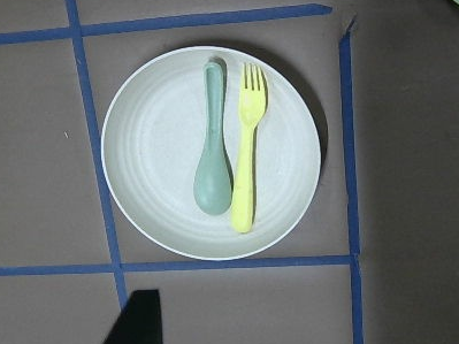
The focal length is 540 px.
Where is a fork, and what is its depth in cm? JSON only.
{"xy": [251, 104], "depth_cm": 47.5}
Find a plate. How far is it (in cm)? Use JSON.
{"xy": [154, 124], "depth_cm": 50.5}
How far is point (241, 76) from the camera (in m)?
0.48
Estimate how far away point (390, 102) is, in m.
0.48
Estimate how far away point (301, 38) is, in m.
0.47
